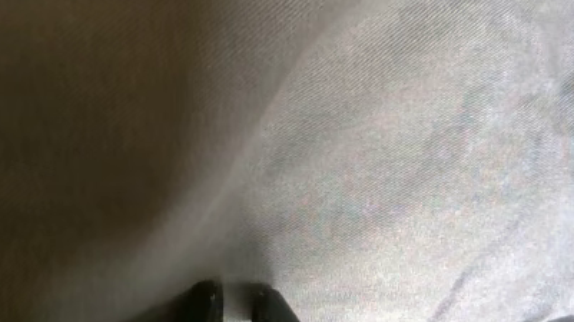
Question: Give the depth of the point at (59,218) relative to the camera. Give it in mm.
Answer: The camera sees the point at (59,218) at a depth of 78 mm.

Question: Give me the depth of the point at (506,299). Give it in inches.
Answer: The z-distance from the camera to the point at (506,299) is 5.4 in.

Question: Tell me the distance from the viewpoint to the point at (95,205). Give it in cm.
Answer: In camera coordinates, the point at (95,205) has a depth of 8.0 cm.

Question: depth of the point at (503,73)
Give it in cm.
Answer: The estimated depth of the point at (503,73) from the camera is 11.3 cm.

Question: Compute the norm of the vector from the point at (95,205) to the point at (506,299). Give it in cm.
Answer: The point at (95,205) and the point at (506,299) are 11.4 cm apart.

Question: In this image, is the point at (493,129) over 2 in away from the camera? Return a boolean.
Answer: True

